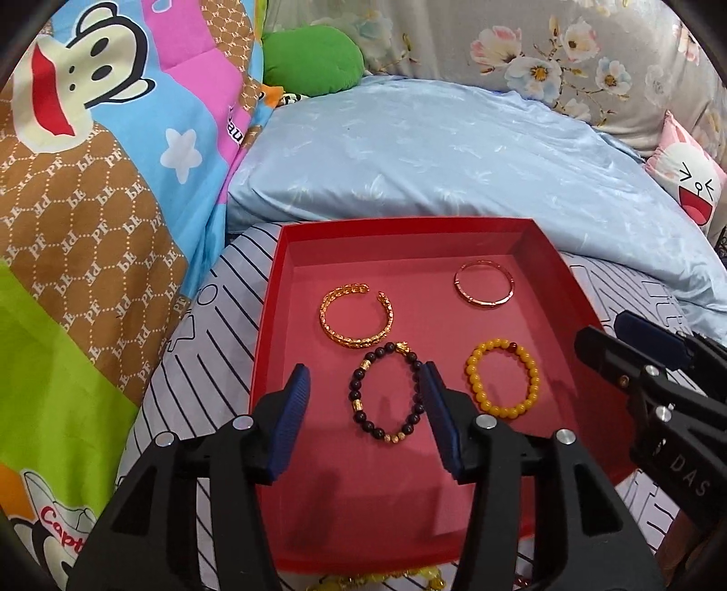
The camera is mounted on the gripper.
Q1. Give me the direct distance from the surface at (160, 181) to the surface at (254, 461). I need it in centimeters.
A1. around 25.4 centimeters

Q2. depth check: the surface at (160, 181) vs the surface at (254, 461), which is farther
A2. the surface at (160, 181)

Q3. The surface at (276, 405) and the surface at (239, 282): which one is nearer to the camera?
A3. the surface at (276, 405)

